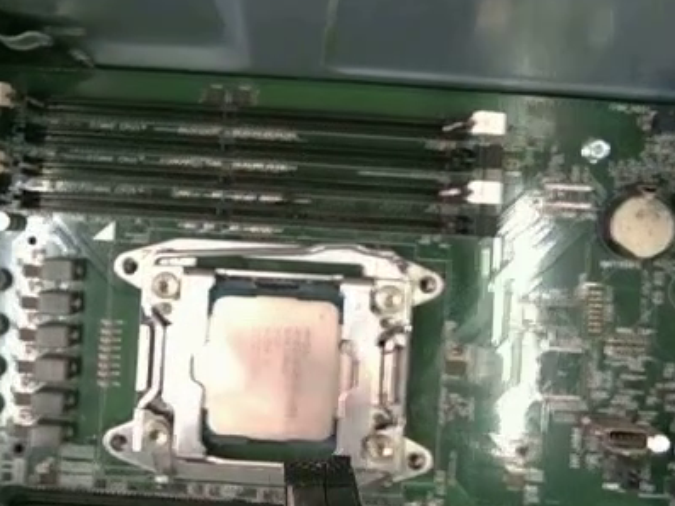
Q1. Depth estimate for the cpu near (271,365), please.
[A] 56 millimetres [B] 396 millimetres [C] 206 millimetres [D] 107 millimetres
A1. C

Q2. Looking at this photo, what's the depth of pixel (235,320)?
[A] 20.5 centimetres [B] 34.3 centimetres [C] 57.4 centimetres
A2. A

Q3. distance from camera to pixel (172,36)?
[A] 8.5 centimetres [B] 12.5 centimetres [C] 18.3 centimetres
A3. C

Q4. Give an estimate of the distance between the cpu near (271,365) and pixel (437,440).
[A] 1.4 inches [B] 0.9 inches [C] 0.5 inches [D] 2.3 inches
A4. D

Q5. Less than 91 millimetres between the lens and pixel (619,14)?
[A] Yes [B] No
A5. B

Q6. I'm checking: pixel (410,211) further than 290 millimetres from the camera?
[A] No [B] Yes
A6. A

